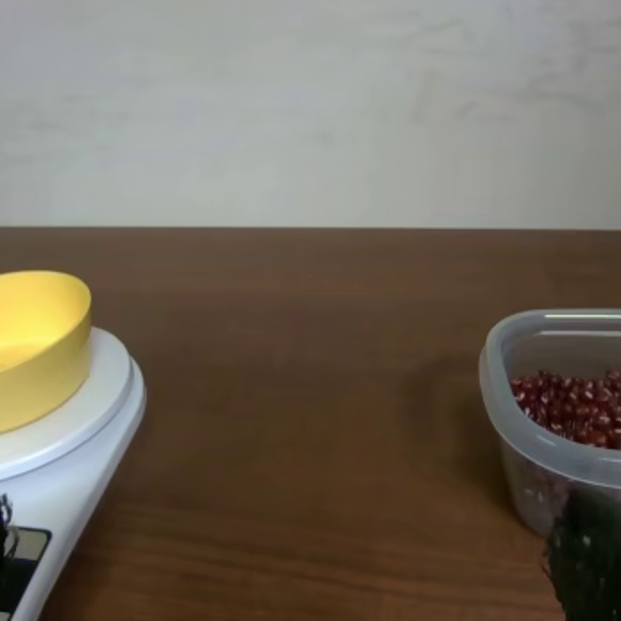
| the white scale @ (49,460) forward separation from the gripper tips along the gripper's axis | 17 centimeters |
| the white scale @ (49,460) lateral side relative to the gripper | left |
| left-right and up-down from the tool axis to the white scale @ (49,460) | left by 13 centimeters, then down by 13 centimeters |
